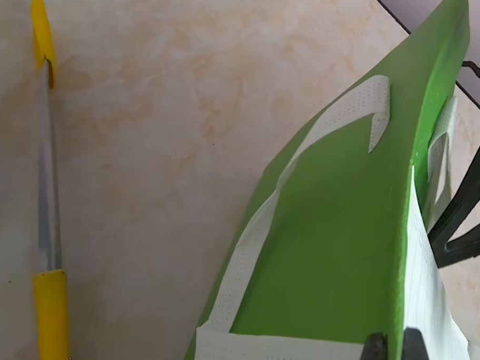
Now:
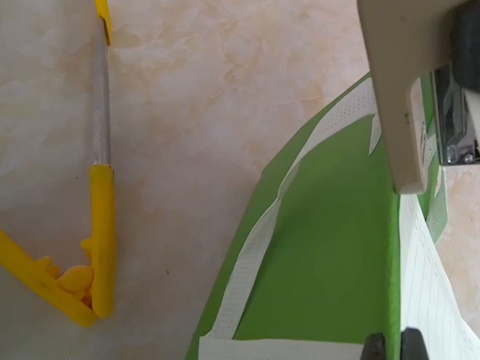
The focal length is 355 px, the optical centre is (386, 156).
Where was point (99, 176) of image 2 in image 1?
[49, 289]
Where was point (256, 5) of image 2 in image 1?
[234, 35]
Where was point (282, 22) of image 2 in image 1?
[264, 57]
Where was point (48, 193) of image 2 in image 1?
out of view
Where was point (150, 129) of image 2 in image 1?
[110, 203]
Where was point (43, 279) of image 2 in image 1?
out of view
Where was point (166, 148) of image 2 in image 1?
[132, 229]
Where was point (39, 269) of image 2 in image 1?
out of view
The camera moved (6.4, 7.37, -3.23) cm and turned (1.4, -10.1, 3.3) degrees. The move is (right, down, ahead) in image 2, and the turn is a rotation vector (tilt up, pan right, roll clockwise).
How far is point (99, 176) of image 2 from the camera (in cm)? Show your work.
Match in image 1: (49, 289)
Lens distortion: small, but non-square pixels can throw off triangulation
Estimated depth: about 26.7 cm
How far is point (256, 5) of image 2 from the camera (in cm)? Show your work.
Match in image 1: (234, 35)
Lens distortion: small, but non-square pixels can throw off triangulation
Estimated depth: about 46.3 cm
